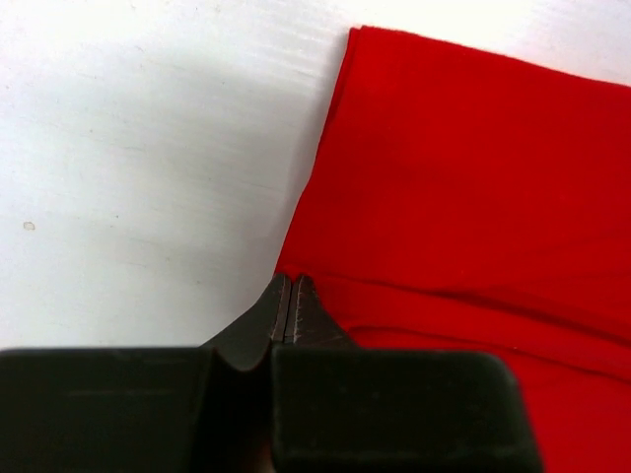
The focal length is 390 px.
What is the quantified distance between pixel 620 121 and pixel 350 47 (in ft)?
0.338

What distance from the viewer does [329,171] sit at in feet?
0.501

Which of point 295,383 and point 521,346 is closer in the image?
point 295,383

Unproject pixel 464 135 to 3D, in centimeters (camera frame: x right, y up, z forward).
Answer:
(5.9, 4.0, 14.6)

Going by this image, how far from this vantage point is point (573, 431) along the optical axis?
20.9cm

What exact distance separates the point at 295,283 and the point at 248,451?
0.074 metres

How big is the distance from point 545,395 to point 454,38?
0.178 metres

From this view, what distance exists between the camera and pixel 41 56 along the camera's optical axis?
13.6cm

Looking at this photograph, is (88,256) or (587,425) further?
(587,425)

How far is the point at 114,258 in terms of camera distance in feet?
0.573

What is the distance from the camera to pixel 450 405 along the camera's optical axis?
1.21 inches

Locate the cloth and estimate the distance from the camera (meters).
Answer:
[463, 177], 0.152 meters

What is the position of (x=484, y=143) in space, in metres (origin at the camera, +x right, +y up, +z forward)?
(0.067, 0.037, 0.147)

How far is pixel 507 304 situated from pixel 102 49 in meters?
0.193

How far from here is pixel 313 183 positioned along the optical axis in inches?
6.10

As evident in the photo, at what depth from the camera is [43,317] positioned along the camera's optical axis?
0.631 ft

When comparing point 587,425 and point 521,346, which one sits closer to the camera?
point 521,346

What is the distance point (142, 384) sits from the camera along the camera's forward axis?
3.2 centimetres
